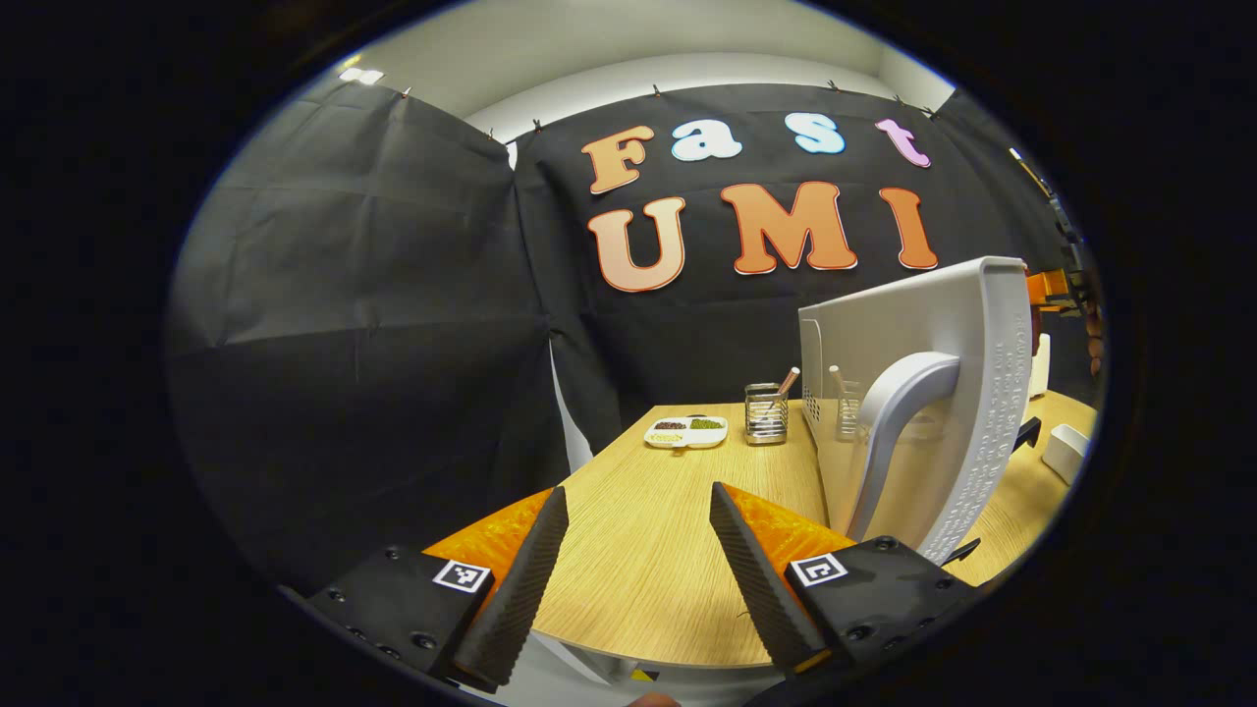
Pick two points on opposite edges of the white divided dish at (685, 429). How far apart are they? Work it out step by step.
Physical span ~ 17.0 cm
Opposite edges: (645, 432), (727, 432)
Apparent span = 727 - 645 = 82 px
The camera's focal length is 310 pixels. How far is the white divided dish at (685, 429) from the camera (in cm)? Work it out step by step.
Depth = focal length * physical span / apparent span = 310 * 17.0 / 82 = 64.3 cm
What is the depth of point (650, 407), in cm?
101.1
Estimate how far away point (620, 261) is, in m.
0.912
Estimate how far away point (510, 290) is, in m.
0.916
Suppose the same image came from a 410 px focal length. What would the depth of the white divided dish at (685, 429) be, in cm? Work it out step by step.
Depth = focal length * physical span / apparent span = 410 * 17.0 / 82 = 85.0 cm
